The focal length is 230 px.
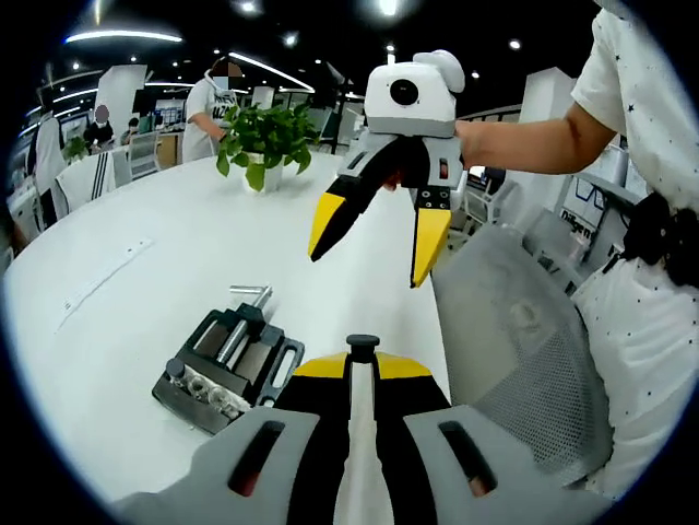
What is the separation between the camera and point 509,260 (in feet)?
1.00

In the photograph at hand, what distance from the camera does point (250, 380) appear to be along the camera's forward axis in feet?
0.59

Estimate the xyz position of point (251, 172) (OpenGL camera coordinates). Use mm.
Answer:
(-314, 245, -609)

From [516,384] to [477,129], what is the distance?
300mm

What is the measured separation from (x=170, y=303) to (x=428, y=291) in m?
0.45

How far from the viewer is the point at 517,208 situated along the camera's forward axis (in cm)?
210.0

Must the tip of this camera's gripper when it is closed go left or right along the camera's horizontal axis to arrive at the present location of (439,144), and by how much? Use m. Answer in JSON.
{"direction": "right", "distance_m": 0.065}

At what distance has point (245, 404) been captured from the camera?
15.0 centimetres

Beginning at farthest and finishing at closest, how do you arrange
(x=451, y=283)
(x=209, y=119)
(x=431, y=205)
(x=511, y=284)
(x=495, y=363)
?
(x=209, y=119) > (x=451, y=283) > (x=511, y=284) > (x=495, y=363) > (x=431, y=205)

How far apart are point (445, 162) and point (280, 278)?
307 mm

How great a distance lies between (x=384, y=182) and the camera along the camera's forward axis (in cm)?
18.4

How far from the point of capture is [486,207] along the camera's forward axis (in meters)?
2.20

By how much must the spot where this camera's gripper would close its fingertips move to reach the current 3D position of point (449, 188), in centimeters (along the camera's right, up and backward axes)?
(6.0, 10.4, -3.0)

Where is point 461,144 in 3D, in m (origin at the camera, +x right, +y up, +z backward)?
(0.088, 0.092, -0.164)

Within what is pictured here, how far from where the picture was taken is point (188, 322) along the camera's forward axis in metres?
0.24

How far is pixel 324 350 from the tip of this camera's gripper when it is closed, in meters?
0.17

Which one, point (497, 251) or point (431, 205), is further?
point (497, 251)

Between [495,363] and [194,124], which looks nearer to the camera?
[495,363]

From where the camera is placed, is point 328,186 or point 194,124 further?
point 194,124

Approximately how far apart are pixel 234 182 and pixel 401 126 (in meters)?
0.78

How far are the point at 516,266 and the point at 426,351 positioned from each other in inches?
7.35

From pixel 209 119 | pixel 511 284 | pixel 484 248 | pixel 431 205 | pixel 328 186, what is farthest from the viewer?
pixel 209 119

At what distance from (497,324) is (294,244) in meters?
0.40

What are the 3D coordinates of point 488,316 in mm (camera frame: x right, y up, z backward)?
(190, -90, -286)

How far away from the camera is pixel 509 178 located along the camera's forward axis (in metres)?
2.26

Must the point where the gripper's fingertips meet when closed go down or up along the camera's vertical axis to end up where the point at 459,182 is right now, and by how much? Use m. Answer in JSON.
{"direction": "up", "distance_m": 0.110}

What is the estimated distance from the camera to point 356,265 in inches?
17.87
